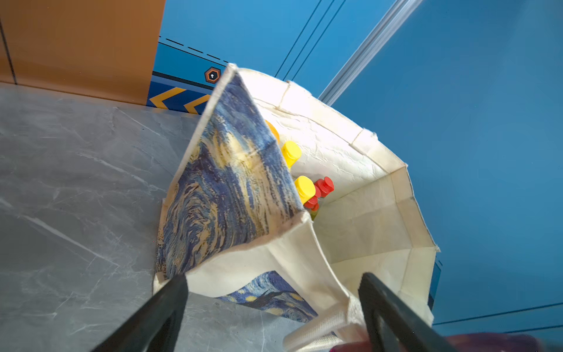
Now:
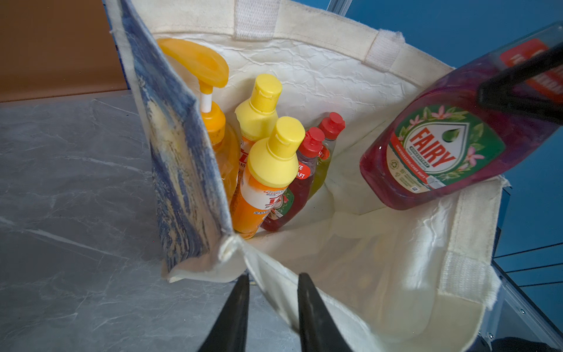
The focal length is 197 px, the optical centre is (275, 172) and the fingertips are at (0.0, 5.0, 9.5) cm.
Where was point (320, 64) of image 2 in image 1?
[322, 138]
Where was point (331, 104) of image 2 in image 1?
[324, 166]
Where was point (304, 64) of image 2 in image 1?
[312, 135]
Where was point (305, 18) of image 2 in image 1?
[321, 109]
